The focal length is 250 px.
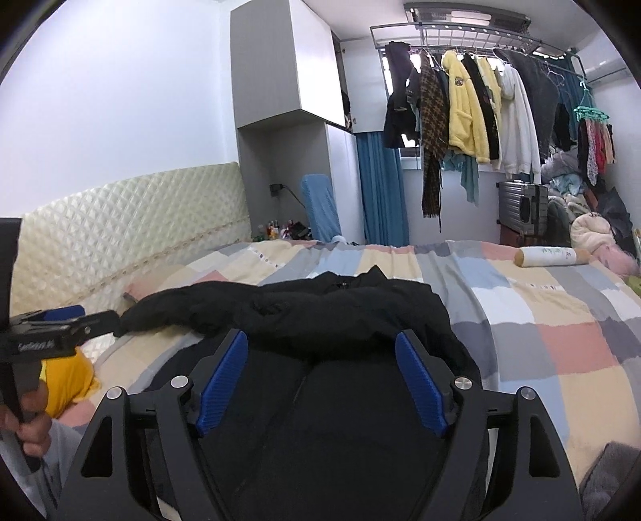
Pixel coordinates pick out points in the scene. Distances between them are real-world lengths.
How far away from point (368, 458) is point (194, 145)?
1.47 m

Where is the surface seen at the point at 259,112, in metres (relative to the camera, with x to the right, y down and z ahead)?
(-0.334, -0.884, 1.181)

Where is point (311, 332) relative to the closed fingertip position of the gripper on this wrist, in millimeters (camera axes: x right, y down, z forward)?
(-13, 70, 259)

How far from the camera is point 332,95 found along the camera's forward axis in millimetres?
1446

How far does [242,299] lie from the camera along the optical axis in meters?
0.61

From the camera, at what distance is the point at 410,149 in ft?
6.45

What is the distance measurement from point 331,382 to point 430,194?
1.39 meters

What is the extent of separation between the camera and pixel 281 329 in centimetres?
40.5

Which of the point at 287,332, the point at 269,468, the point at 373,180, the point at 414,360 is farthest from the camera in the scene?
the point at 373,180

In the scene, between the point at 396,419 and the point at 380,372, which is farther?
the point at 380,372

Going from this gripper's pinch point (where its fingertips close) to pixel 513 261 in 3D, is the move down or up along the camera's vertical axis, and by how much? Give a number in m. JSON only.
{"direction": "up", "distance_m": 0.058}

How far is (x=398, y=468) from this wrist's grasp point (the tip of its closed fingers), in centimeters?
20.4

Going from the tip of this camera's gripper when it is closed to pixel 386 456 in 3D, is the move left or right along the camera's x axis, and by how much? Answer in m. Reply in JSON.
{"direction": "right", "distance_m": 0.074}

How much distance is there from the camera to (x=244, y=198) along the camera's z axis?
136.8 centimetres

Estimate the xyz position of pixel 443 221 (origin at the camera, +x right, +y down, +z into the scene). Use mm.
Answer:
(1189, -435, 2102)

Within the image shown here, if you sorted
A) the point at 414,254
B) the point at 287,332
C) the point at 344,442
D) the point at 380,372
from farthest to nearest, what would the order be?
1. the point at 414,254
2. the point at 287,332
3. the point at 380,372
4. the point at 344,442

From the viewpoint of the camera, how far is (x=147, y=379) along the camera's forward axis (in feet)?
1.29

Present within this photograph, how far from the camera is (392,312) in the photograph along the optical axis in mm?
384

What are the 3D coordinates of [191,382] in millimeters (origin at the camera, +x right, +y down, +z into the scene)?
(-45, 41, 72)

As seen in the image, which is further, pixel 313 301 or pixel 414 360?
pixel 313 301

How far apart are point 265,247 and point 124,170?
75.8cm

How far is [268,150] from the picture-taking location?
156.9 centimetres

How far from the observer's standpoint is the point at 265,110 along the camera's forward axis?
45.86 inches

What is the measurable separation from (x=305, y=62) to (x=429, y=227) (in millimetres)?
1779

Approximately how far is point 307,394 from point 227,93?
1644 millimetres

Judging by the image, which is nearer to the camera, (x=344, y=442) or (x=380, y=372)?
(x=344, y=442)

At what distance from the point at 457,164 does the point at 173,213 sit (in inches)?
72.82
